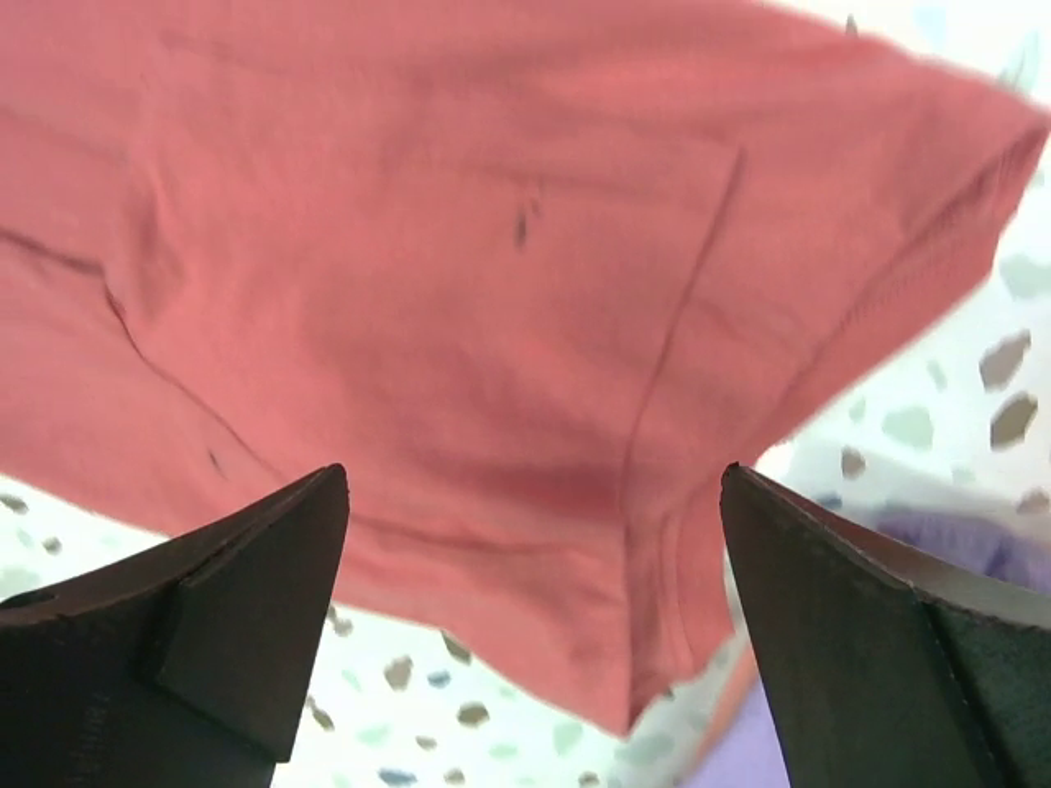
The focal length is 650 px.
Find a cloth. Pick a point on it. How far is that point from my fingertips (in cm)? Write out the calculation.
Where the fingertips would meet: pixel (532, 482), depth: about 14.9 cm
Cloth: pixel (495, 258), depth: about 22.5 cm
Forward = object depth - fingertip depth = 22.5 - 14.9 = 7.6 cm
Right of the fingertips: about -1.4 cm
Down from the fingertips: about -6.9 cm
Distance = sqrt(forward^2 + right^2 + down^2) = sqrt(7.6^2 + (-1.4)^2 + (-6.9)^2) = 10.4 cm
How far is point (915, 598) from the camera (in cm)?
7.5
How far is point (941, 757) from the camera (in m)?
0.070
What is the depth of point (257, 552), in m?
0.101
